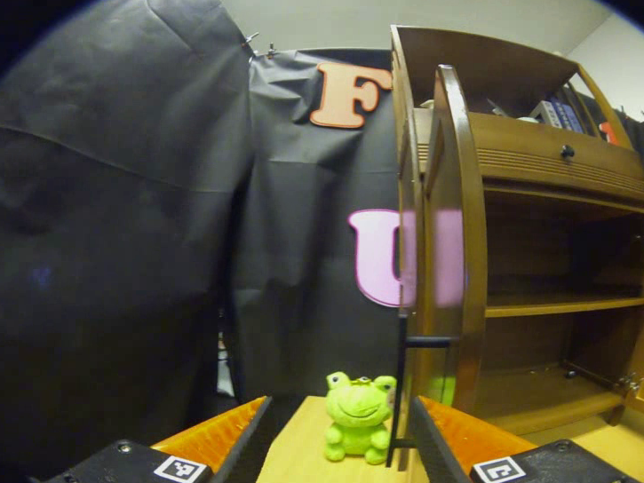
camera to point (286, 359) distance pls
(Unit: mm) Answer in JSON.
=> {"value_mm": 705}
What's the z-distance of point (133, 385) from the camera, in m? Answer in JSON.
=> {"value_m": 0.311}
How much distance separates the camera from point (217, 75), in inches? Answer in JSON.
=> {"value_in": 22.2}
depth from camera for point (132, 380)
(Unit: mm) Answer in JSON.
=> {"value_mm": 311}
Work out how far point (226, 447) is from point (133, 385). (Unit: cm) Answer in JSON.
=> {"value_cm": 37.8}
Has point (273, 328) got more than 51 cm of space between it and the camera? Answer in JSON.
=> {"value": true}
